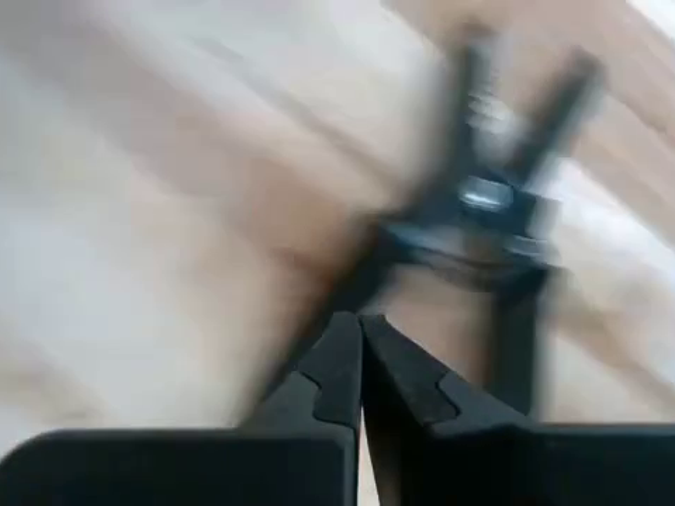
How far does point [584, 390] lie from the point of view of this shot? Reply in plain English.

The photo places point [584, 390] at a depth of 15.8 cm.

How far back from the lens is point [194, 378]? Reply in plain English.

The photo places point [194, 378] at a depth of 15.8 cm.

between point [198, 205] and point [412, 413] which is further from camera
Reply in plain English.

For point [198, 205] versus point [412, 413], the deeper object is point [198, 205].

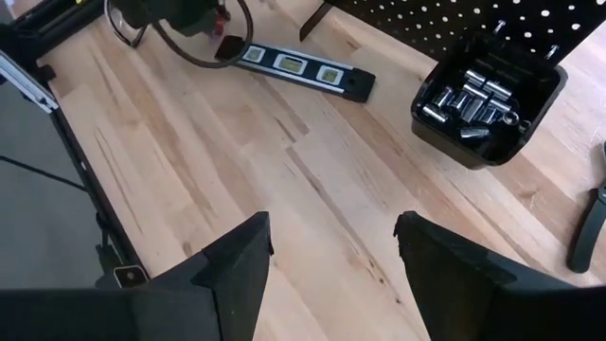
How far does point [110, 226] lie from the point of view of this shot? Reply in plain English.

The photo places point [110, 226] at a depth of 40.4 cm.

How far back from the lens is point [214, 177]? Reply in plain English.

The photo places point [214, 177] at a depth of 40.4 cm.

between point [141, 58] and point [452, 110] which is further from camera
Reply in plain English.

For point [141, 58] versus point [452, 110], the deeper object is point [141, 58].

